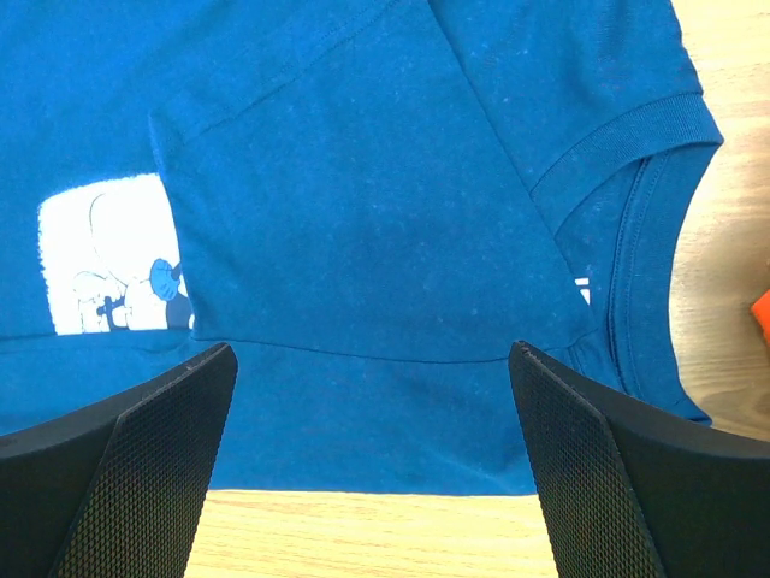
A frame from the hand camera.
| distance, fingertips to the blue t-shirt at (x=367, y=193) (cm) | 11.7 |
